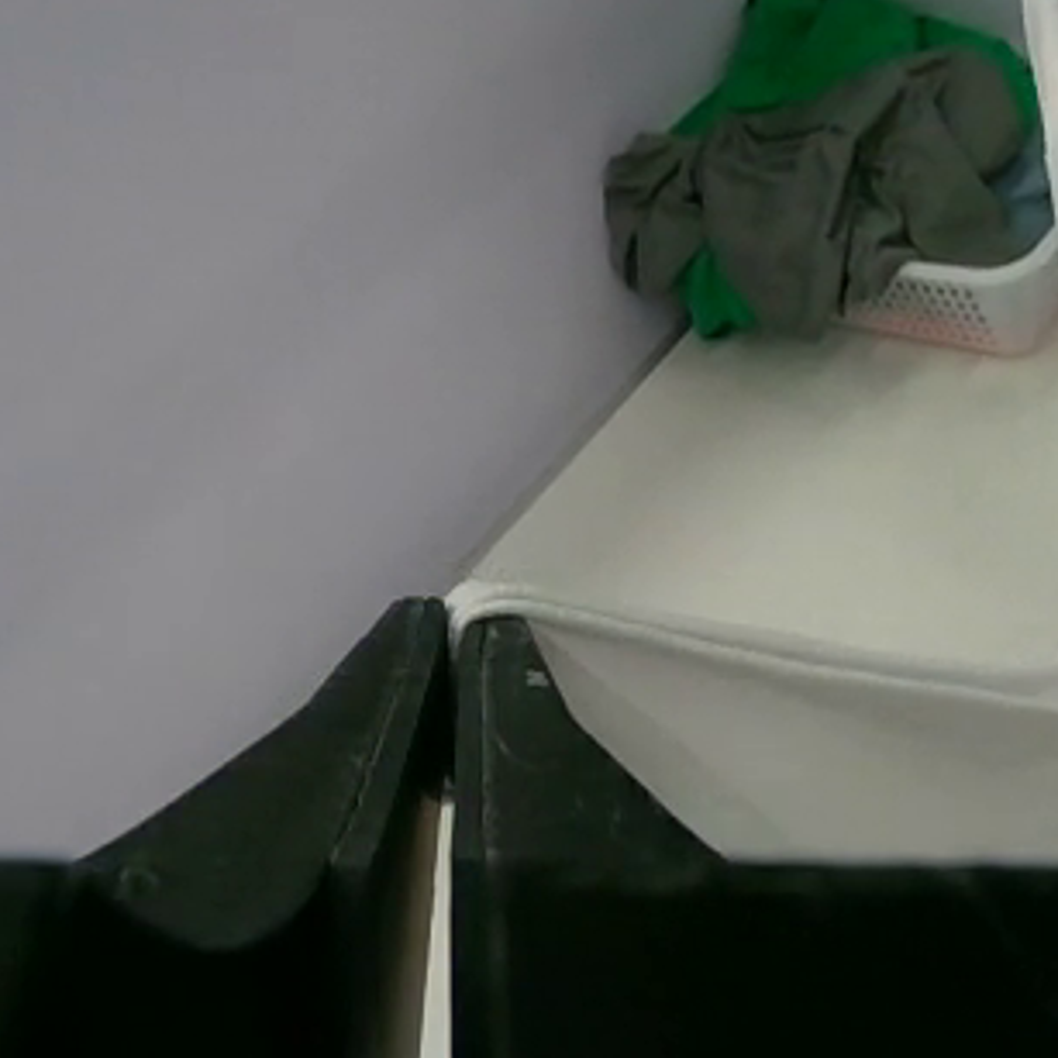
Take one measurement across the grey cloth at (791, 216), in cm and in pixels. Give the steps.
Physical span ≈ 31.4 cm
Edges: (617, 270), (1022, 146)
Span in pixels = √((1022 - 617)² + (270 - 146)²) = 424 px
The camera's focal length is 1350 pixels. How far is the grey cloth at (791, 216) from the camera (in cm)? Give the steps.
Depth = focal length · physical span / span in pixels = 1350 · 31.4 / 424 = 100.0 cm
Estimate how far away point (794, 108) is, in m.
1.040
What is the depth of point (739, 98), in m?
1.095
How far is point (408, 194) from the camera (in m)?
0.950
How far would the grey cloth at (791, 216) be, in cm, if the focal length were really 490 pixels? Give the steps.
Depth = focal length · physical span / span in pixels = 490 · 31.4 / 424 = 36.3 cm
